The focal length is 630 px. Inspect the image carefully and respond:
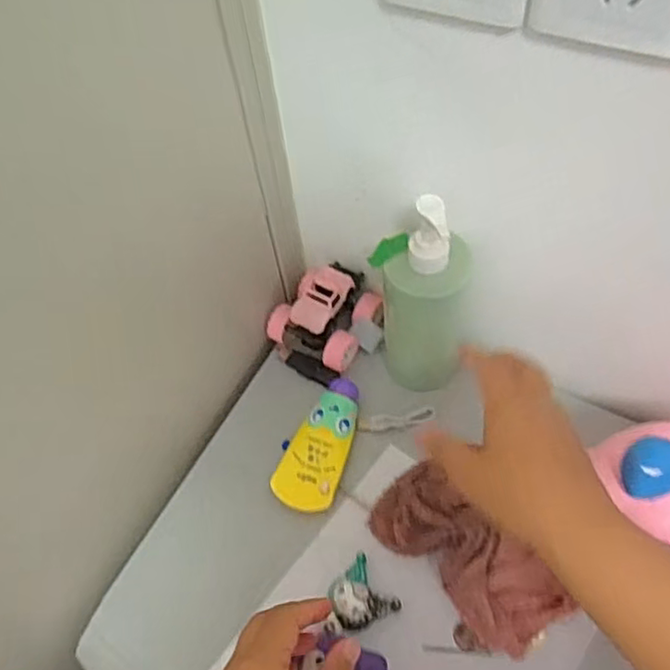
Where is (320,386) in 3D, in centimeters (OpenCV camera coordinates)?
(-1.3, 4.8, 58.9)

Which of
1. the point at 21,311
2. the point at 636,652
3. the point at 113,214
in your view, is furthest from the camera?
the point at 113,214

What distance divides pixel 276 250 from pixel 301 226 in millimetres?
53

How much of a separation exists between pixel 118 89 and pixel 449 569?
0.45 meters

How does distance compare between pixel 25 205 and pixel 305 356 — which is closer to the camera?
pixel 25 205

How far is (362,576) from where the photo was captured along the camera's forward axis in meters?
0.49

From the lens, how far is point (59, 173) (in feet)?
1.57

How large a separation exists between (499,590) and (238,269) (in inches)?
13.51

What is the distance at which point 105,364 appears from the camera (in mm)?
495

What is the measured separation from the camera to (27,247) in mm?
461

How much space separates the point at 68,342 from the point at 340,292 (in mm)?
233

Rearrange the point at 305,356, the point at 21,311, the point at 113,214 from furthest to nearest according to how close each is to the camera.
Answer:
the point at 305,356 > the point at 113,214 > the point at 21,311

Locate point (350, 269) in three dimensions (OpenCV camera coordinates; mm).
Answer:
(15, -64, 611)

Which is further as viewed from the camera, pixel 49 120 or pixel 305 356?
pixel 305 356

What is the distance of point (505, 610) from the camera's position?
0.44 m

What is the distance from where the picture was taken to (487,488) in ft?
1.11

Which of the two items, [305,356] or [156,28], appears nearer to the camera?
[156,28]

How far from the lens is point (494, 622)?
1.437ft

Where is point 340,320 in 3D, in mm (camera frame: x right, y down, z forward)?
(6, -14, 610)

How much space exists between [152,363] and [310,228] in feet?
0.66

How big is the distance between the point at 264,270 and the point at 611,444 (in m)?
0.33

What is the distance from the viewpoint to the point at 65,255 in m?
0.48

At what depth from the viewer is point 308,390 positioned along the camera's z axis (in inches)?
23.24
